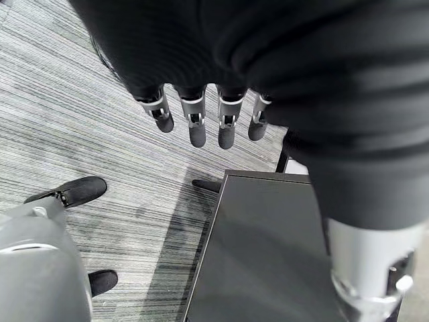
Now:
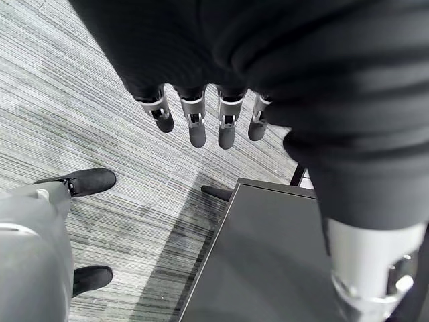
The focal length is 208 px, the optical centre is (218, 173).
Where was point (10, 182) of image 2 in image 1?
[2, 202]
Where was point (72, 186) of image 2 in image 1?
[64, 198]
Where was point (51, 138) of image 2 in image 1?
[35, 153]
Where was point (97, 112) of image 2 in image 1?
[78, 121]
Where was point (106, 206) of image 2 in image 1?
[101, 212]
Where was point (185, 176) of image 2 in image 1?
[174, 173]
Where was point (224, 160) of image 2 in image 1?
[211, 152]
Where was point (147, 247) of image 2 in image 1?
[148, 246]
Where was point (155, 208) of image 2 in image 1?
[149, 208]
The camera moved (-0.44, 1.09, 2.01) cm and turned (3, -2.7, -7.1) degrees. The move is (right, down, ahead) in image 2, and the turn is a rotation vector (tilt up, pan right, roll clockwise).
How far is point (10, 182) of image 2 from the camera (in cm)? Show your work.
Same point in image 1: (2, 202)
Lens distortion: small
Without the rotation = (2, 202) rotated by (-3, 2.7, 7.1) degrees = (18, 186)
Disparity in x = 18 - 10 = 8 px, too small to triangulate
Depth by eye: about 45.9 cm
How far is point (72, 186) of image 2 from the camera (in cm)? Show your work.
Same point in image 1: (64, 198)
Lens distortion: small
Without the rotation = (64, 198) rotated by (-3, 2.7, 7.1) degrees = (75, 190)
Disparity in y = 190 - 186 = 4 px, too small to triangulate
Depth by eye: about 49.7 cm
